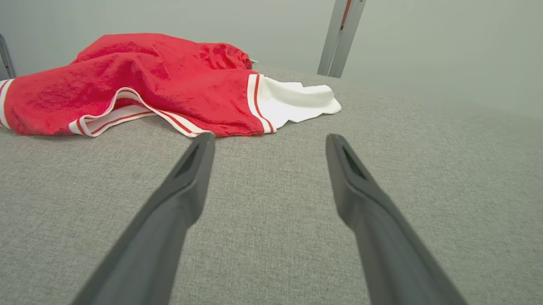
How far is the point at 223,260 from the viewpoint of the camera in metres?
0.202

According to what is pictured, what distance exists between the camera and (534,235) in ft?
0.844

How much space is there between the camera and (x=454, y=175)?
0.996 ft

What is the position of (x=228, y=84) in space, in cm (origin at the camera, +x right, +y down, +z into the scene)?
(-5.2, -8.3, 33.2)

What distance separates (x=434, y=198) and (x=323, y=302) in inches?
6.11

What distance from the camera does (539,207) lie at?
0.287m

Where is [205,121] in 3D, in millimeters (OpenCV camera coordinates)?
(-71, -34, 295)

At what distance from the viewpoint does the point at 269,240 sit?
217 millimetres

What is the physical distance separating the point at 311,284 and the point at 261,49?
0.717 m

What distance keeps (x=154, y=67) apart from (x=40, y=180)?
16.4cm

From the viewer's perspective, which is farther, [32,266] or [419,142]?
[419,142]

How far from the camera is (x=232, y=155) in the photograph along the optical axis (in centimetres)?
27.5

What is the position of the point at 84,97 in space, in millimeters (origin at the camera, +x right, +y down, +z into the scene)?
(-201, -58, 283)

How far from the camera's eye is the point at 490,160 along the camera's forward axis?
0.337 m

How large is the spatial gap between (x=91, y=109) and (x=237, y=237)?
0.697ft

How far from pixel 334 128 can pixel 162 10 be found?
0.669 meters

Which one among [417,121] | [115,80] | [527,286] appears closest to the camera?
[527,286]

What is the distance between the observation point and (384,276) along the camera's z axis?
0.064 metres

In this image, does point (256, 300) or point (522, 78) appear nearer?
point (256, 300)

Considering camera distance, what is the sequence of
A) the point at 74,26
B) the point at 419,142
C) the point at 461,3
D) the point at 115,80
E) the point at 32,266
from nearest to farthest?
1. the point at 32,266
2. the point at 115,80
3. the point at 419,142
4. the point at 461,3
5. the point at 74,26

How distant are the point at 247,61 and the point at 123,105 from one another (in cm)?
20.9

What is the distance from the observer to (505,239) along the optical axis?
0.820 ft

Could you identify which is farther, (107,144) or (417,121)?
(417,121)
